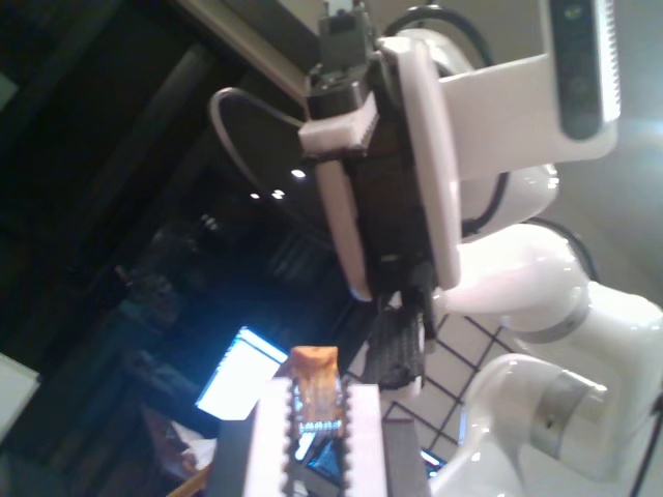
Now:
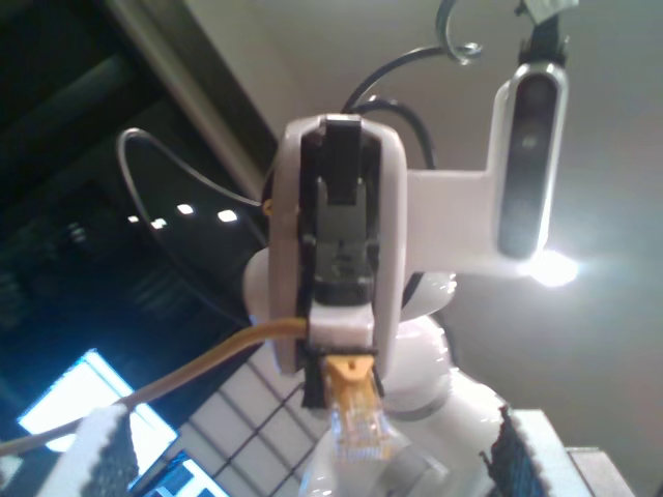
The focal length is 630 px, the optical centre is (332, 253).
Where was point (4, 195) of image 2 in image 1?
[135, 204]
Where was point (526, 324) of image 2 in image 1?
out of view
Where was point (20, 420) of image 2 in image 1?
[198, 404]
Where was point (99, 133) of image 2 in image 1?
[201, 124]
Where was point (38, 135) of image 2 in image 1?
[149, 141]
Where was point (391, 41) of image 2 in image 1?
out of view
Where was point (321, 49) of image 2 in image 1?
out of view
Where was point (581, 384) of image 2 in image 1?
out of view
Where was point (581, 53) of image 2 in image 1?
out of view
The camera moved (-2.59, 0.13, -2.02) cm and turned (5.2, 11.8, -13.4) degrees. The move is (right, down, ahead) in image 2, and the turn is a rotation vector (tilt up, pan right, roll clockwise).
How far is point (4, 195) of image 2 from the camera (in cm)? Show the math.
In image 1: (135, 204)
Lens distortion: small
Corrected for the turn = (135, 204) rotated by (-5.2, -11.8, 13.4) degrees = (-4, 195)
Shift in x = -4 − 4 = -8 px, too small to triangulate
Depth ≈ 195.2 cm
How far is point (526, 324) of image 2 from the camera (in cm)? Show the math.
In image 1: out of view, so can't triangulate
Depth ≈ 245.4 cm
